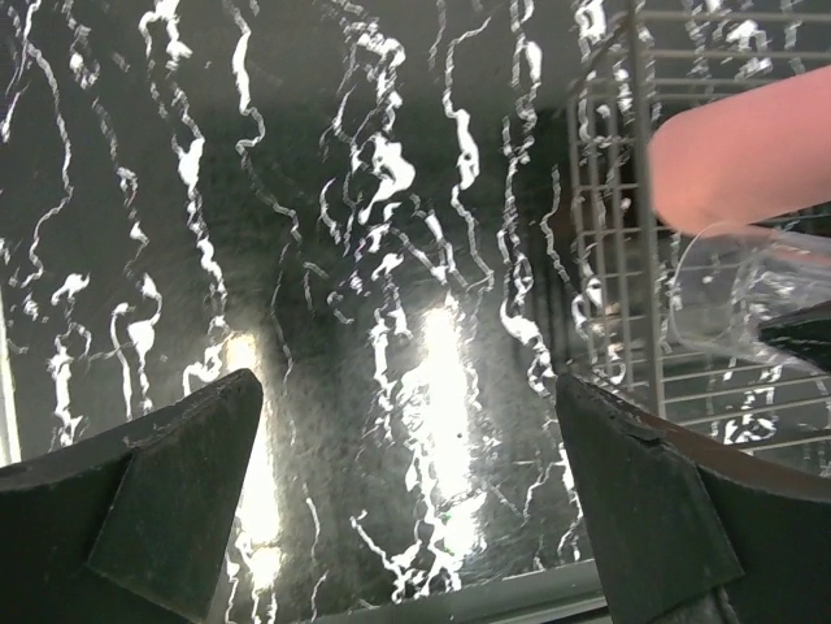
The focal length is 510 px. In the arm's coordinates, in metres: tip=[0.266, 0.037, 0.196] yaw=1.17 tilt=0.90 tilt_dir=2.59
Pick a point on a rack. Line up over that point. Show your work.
Rack: at (623, 259)
Where the gripper would land: (357, 352)
Offset right in the image: about 0.193 m
Offset up in the image: about 0.070 m
Image right, in the arm's axes = (cos(yaw), sin(yaw)) = (cos(1.17), sin(1.17)) = (0.390, 0.921)
Image up, in the arm's axes = (-sin(yaw), cos(yaw)) = (-0.921, 0.390)
Move = offset right * image right + offset up * image up = 0.193 * (0.390, 0.921) + 0.070 * (-0.921, 0.390) = (0.011, 0.205) m
Goal = tip + move = (0.266, 0.037) + (0.011, 0.205) = (0.277, 0.242) m
Distance to move = sqrt(0.011^2 + 0.205^2) = 0.205 m
Lined up before the move (within 0.02 m)? 0.205 >= 0.02, so no
